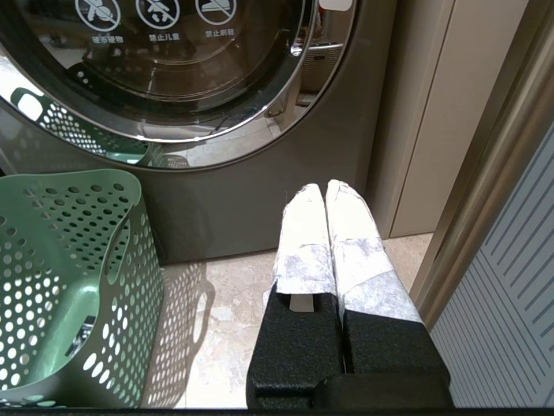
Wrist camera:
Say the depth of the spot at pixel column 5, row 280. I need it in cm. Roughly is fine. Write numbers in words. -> Sixty-eight centimetres
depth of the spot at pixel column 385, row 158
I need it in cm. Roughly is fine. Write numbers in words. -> Seventy-six centimetres
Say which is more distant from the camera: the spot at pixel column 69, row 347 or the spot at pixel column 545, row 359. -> The spot at pixel column 69, row 347
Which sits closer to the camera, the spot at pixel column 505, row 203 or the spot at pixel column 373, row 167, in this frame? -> The spot at pixel column 505, row 203
